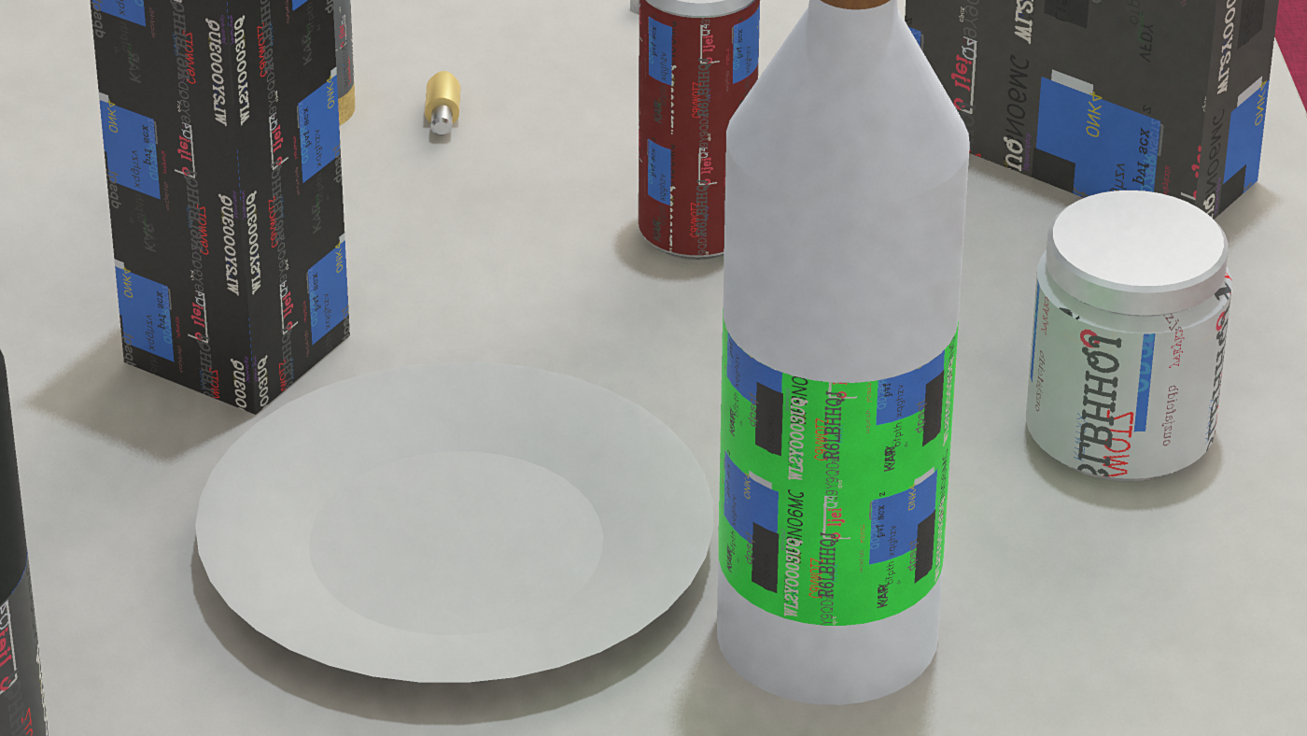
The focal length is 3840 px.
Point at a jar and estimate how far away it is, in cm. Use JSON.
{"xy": [1129, 335], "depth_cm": 155.5}
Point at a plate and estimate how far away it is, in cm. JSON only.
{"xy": [455, 522], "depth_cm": 157.4}
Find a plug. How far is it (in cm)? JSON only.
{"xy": [442, 102], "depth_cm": 181.7}
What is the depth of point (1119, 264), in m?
1.558
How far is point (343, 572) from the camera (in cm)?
154.8
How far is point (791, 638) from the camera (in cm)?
147.4
